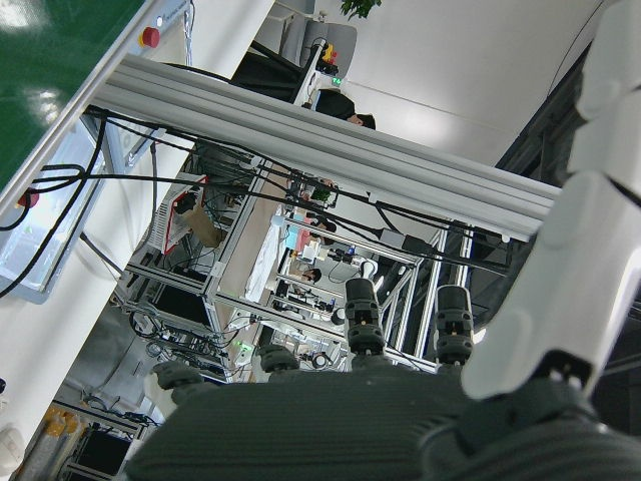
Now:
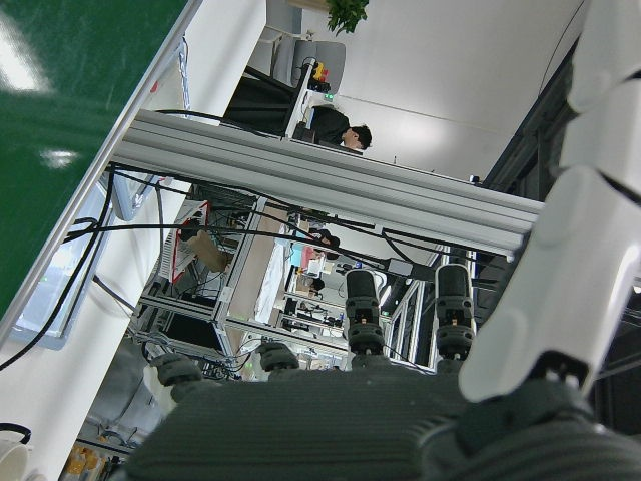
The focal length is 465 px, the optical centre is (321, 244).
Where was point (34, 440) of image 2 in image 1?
[9, 393]
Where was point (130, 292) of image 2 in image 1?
[119, 254]
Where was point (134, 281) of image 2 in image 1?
[124, 244]
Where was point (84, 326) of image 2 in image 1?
[69, 283]
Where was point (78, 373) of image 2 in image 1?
[60, 330]
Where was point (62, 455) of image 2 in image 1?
[39, 411]
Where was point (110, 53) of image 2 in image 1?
out of view
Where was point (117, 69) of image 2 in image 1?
out of view
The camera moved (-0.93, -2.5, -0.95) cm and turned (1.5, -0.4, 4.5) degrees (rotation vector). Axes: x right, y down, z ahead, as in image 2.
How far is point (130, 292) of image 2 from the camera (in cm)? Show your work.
In image 1: (119, 254)
Lens distortion: small
Corrected for the turn = (119, 254) rotated by (-1.5, 0.4, -4.5) degrees = (124, 282)
Parallax in y = 282 - 292 = -10 px
Pixels from centre = 282 - 244 = 38 px
Depth = (focal length * move down - pixels from centre * move ahead) / parallax = (465 * (-2.5) - 38 * (-0.95)) / (-10) = (-1162.5 - (-36.1)) / (-10) = -1126.4 / (-10) = 112.6 cm
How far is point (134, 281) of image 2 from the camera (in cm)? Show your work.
In image 1: (124, 244)
Lens distortion: small
Corrected for the turn = (124, 244) rotated by (-1.5, 0.4, -4.5) degrees = (129, 271)
Parallax in y = 271 - 281 = -10 px
Pixels from centre = 271 - 244 = 27 px
Depth = (focal length * move down - pixels from centre * move ahead) / parallax = (465 * (-2.5) - 27 * (-0.95)) / (-10) = (-1162.5 - (-25.65)) / (-10) = -1136.85 / (-10) = 113.7 cm
